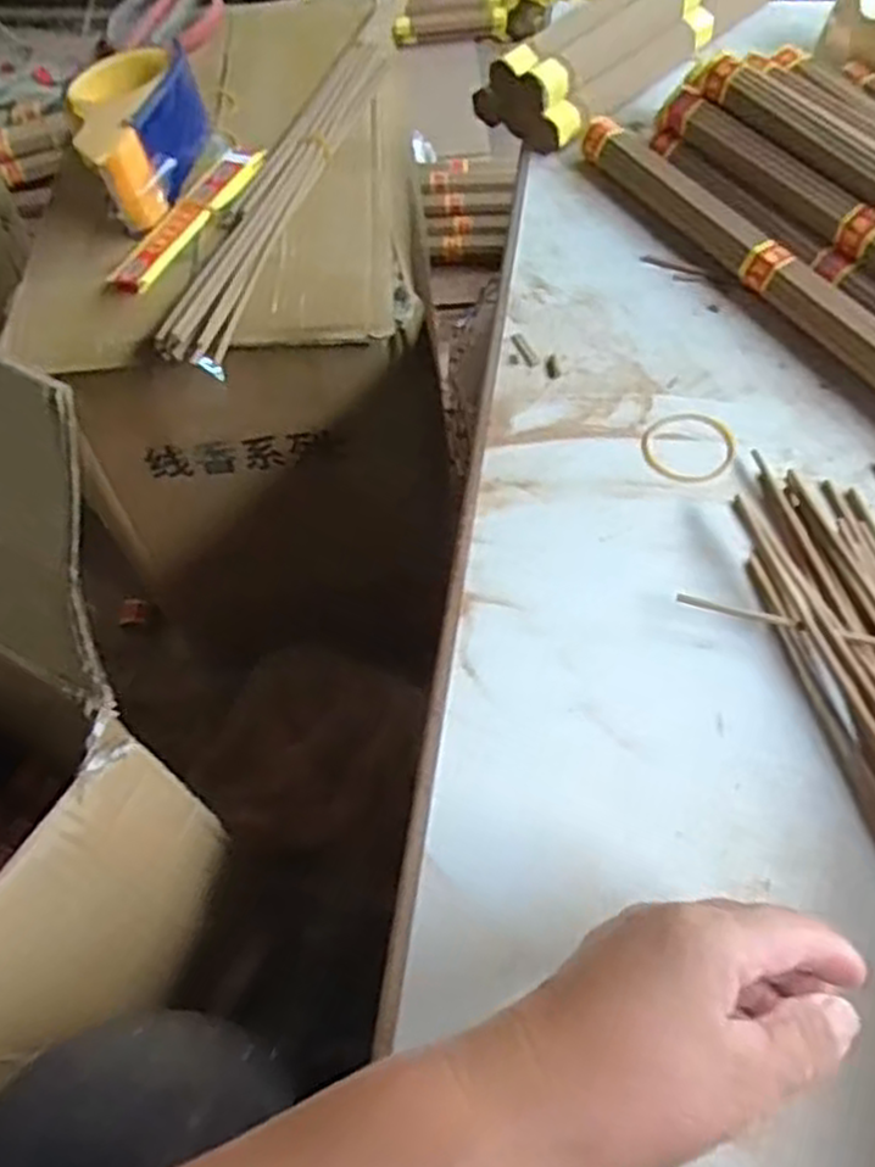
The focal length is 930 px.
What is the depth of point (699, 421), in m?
0.47
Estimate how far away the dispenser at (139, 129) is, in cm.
65.5
